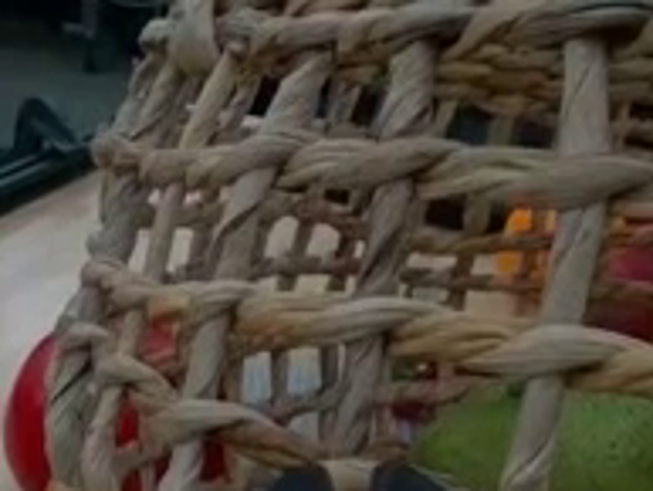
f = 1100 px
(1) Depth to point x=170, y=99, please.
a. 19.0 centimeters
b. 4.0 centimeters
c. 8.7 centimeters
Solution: a
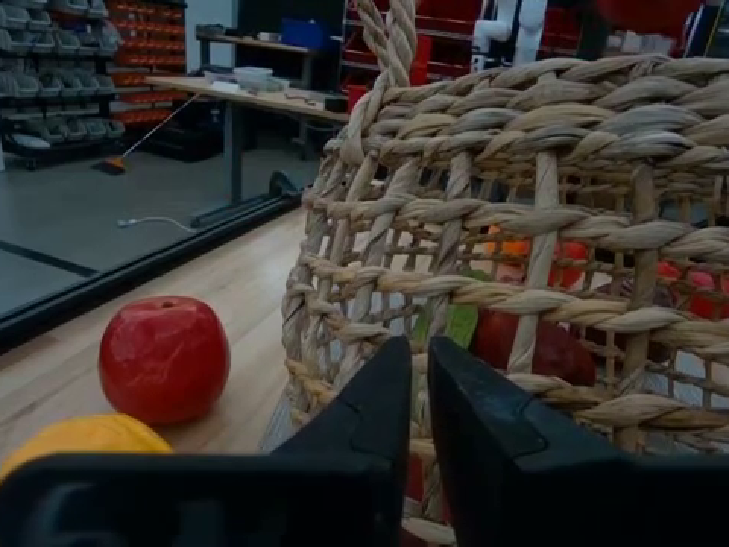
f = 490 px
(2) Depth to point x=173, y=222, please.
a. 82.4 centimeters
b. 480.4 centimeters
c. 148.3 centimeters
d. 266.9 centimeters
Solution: d
